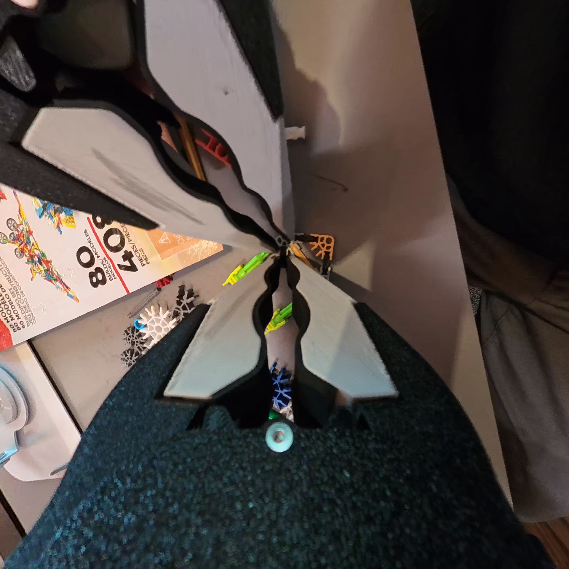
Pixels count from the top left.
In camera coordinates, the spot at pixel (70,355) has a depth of 23 cm.
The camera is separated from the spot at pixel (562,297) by 21 cm.
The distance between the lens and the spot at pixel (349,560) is 4 cm.
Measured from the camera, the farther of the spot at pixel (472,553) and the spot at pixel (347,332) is the spot at pixel (347,332).
